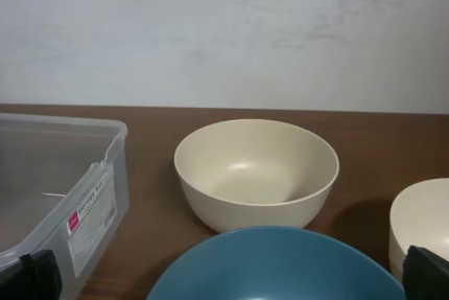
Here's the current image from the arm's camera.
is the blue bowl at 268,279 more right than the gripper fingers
Yes
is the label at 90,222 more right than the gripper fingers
No
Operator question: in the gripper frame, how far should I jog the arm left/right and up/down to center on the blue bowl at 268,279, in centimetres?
right: 3.5, down: 13.4
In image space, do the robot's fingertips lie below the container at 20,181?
Yes
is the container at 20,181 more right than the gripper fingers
No
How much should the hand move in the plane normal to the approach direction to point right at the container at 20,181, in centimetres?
left: 23.9, down: 13.2
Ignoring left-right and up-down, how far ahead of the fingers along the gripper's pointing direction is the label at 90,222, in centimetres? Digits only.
15.5
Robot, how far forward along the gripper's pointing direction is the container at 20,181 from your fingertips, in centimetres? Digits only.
26.7
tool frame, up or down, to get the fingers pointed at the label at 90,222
down
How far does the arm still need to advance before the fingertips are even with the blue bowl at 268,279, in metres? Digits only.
0.124
